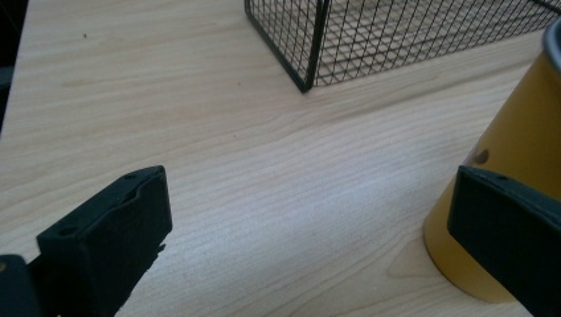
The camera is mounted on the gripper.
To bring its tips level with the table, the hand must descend 6.2 cm.
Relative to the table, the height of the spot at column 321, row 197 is 0.0 cm.
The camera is 15.7 cm above the table.
